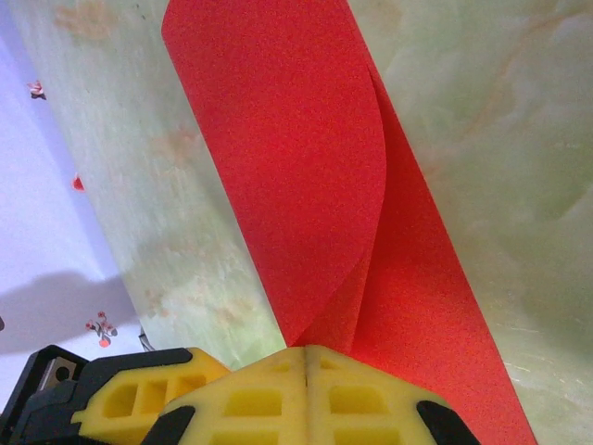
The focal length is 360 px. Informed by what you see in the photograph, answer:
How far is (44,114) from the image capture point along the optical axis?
644mm

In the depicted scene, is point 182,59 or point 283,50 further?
point 182,59

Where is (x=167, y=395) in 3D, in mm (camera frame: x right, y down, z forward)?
(-44, 57, 119)

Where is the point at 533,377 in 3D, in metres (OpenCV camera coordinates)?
(0.059, 0.039, 0.090)

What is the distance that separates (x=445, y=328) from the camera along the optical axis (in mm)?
104

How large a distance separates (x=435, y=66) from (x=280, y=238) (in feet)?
0.32

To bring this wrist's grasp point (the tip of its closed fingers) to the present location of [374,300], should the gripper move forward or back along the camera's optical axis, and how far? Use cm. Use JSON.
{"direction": "forward", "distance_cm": 3.1}

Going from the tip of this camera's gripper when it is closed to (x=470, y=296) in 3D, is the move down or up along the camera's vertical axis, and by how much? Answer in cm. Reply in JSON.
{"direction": "up", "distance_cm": 1.7}

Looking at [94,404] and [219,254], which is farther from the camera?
[219,254]

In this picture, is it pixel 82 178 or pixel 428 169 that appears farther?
pixel 82 178

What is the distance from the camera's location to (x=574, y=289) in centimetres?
7.5

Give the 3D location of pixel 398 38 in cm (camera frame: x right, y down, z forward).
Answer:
(2.4, -4.4, 8.6)

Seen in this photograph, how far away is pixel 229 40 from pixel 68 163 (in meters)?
0.66

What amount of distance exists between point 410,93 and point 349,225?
47 millimetres

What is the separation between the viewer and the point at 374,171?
10.4 centimetres

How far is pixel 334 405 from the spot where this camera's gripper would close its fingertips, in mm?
21

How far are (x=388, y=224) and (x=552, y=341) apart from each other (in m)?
0.05

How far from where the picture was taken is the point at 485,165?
0.08m

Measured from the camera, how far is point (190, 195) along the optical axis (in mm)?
227

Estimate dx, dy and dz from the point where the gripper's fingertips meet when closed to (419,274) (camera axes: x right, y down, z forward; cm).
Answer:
(3.3, -2.1, 1.2)

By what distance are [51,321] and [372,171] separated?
734mm

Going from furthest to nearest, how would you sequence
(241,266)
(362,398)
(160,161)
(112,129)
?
(112,129) → (160,161) → (241,266) → (362,398)

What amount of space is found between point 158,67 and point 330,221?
0.460ft

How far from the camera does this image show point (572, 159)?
0.222 ft

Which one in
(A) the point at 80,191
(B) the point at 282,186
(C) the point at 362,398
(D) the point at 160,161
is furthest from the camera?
(A) the point at 80,191

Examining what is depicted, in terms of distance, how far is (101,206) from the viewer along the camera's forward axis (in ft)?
1.71

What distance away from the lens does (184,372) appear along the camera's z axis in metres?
0.12
